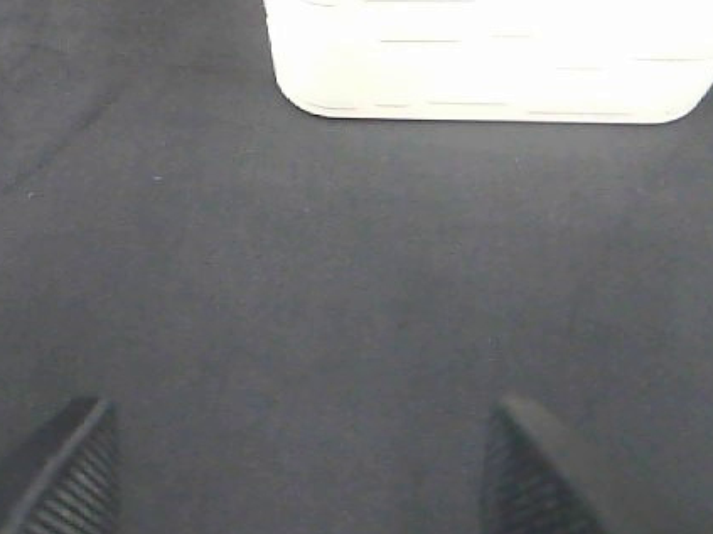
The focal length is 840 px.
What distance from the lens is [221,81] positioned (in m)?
0.430

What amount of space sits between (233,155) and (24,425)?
0.156m

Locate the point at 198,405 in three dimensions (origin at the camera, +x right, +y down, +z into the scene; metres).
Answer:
(-0.064, 0.056, 0.339)

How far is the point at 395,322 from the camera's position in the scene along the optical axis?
0.363 m

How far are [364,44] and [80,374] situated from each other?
18.7cm

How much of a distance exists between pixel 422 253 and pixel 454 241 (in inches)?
0.64

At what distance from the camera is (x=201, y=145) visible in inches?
16.03

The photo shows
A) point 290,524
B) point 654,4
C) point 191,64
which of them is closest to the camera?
point 290,524

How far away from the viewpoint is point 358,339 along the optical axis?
35.8 cm

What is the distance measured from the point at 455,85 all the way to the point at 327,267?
0.347 feet

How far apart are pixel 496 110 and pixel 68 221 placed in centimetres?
21.0

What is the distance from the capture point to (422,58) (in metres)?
0.379

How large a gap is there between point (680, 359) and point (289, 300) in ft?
0.537

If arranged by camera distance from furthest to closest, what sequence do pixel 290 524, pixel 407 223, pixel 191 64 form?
pixel 191 64
pixel 407 223
pixel 290 524

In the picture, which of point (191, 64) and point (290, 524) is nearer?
point (290, 524)

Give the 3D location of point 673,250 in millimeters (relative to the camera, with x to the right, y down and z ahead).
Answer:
(141, -8, 389)

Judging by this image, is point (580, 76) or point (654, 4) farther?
point (580, 76)

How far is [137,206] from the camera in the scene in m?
0.387

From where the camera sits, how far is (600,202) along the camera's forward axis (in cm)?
40.1

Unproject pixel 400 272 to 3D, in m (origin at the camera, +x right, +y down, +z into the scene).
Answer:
(0.019, 0.002, 0.376)

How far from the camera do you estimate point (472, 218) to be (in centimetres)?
39.3

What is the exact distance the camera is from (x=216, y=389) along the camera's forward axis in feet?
1.124

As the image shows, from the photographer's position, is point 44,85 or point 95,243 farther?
point 44,85
